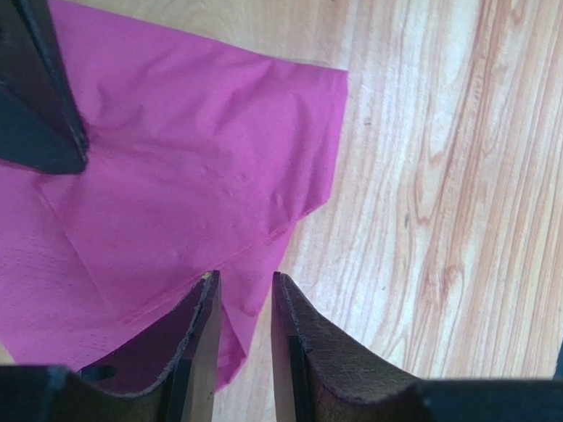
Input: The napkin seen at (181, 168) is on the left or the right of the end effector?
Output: Left.
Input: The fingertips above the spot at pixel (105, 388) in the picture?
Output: Yes.
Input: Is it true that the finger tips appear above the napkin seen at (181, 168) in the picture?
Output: No.
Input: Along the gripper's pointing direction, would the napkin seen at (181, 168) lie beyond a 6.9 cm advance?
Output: No.
